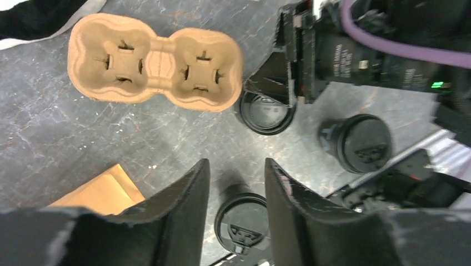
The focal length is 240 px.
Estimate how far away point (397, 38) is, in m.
0.17
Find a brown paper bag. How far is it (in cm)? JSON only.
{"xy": [108, 194], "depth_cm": 31.0}
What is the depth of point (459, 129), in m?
0.16
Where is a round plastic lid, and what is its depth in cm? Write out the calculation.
Pixel: (368, 142)
Opposite edges: (364, 119), (370, 171)
Size in pixels = sqrt((370 - 364)^2 + (171 - 119)^2) = 52 px
True size: about 7.7 cm
Distance = focal length * true size / size in pixels = 240 * 7.7 / 52 = 35.5 cm
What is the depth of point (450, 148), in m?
0.49
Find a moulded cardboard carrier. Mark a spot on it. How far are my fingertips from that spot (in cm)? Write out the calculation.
Where the fingertips would meet: at (236, 164), depth: about 14.9 cm
Moulded cardboard carrier: at (130, 65), depth: about 33.9 cm
Forward = object depth - fingertip depth = 33.9 - 14.9 = 19.0 cm
Right of the fingertips: about -15.3 cm
Down from the fingertips: about -11.6 cm
Total distance = sqrt(forward^2 + right^2 + down^2) = sqrt(19.0^2 + (-15.3)^2 + (-11.6)^2) = 27.0 cm
